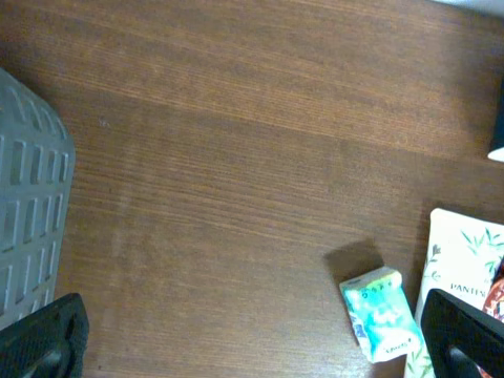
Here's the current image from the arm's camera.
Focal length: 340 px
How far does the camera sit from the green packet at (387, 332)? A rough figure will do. 30 centimetres
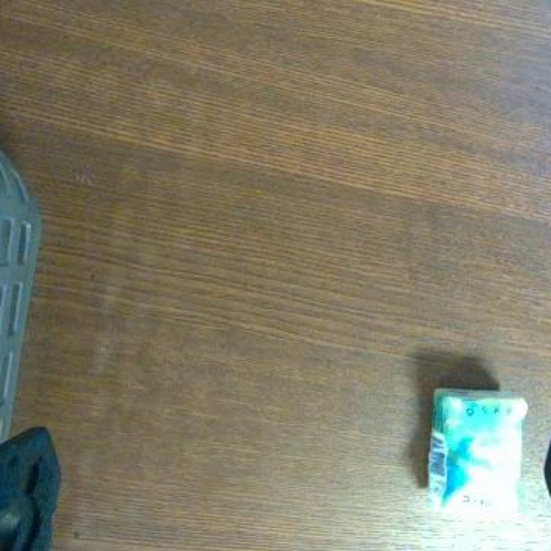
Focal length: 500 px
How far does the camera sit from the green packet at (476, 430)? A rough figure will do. 30 centimetres
